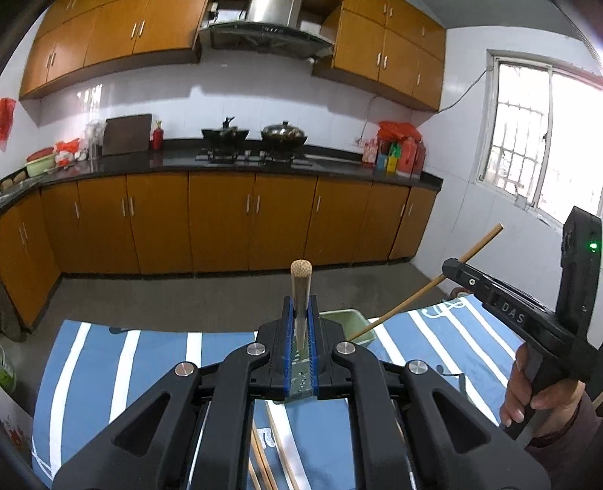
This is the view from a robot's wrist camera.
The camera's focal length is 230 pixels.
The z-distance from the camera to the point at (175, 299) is 1.24 metres.
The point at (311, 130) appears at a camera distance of 1.74 metres.
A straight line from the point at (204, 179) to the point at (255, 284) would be 0.75 metres long.
